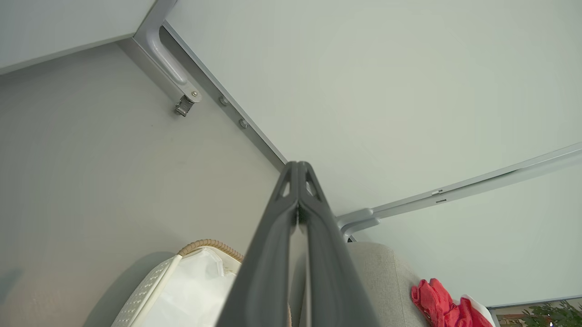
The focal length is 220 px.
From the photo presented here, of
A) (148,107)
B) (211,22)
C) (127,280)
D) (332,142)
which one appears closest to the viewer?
(127,280)

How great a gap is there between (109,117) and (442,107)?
2.433ft

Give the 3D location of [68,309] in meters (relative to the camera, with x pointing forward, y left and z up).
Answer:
(0.290, 0.312, -0.214)

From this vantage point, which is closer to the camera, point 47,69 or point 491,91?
point 47,69

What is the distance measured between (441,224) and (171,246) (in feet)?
2.838

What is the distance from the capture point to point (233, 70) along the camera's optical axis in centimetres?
64.1

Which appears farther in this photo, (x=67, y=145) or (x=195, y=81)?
(x=195, y=81)

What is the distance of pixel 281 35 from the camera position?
55.0 cm

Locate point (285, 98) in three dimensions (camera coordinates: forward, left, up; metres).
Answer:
(0.659, 0.014, 0.177)

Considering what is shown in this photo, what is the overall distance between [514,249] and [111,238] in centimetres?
122.9

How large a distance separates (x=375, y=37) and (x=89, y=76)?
0.588 meters

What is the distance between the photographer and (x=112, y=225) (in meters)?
0.369

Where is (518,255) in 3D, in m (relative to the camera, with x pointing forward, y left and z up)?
(0.806, -0.873, -0.375)

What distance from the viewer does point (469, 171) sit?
0.652 meters

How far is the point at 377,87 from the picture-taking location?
57.1 centimetres

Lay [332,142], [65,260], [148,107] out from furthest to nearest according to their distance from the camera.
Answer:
[332,142]
[148,107]
[65,260]

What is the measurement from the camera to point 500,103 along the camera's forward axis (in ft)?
1.684

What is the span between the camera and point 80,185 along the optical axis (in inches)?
13.78

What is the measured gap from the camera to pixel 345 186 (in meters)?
0.824

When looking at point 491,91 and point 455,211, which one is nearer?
point 491,91

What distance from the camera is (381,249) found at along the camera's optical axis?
63.7cm

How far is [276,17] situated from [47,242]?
60.0 cm

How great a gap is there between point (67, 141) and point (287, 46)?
49.0 cm
